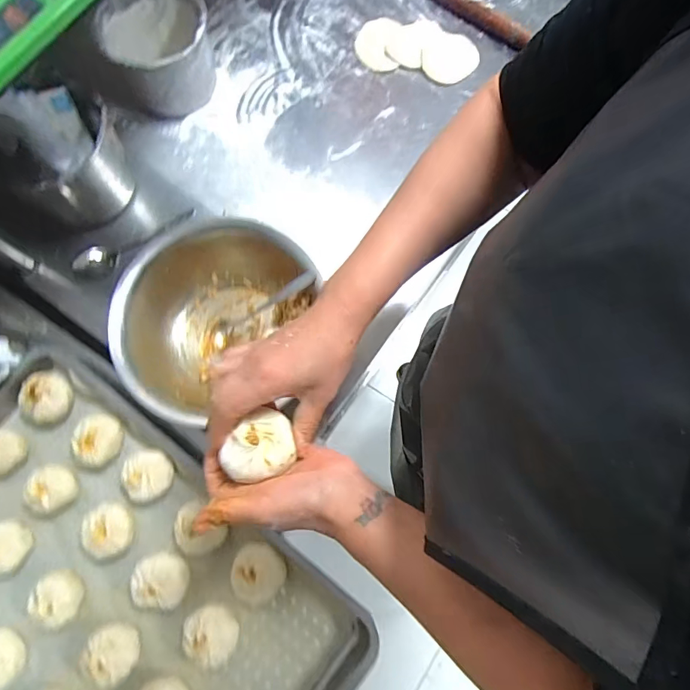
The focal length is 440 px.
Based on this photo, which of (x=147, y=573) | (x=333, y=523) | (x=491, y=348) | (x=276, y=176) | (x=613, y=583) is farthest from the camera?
(x=276, y=176)

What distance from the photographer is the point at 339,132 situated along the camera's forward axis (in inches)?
28.95

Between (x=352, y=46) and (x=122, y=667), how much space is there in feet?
3.160

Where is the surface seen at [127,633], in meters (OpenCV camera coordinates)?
(-0.258, 0.344, 0.523)

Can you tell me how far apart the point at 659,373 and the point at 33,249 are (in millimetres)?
803

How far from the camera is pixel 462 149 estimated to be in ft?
1.150

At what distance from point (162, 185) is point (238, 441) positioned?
0.556 meters

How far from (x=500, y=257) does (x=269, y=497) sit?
0.782ft

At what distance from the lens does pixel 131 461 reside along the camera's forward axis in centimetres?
55.9

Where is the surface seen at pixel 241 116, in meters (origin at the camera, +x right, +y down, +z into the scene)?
(-0.170, -0.376, 0.749)

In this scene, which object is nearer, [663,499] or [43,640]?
[663,499]

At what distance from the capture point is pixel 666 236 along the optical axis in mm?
174

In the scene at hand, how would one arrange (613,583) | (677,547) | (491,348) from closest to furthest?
(677,547) < (613,583) < (491,348)

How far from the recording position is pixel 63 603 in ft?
1.732

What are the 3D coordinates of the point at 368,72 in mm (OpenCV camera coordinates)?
(40, -460, 765)

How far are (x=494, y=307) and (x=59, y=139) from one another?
643 mm

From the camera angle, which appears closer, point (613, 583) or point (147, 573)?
point (613, 583)

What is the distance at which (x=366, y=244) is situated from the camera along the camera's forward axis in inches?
14.77

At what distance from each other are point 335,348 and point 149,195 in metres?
0.589

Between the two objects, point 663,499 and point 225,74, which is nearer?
point 663,499

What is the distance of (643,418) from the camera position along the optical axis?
176 millimetres

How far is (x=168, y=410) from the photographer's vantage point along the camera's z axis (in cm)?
53.8

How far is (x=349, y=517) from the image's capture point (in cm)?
33.8
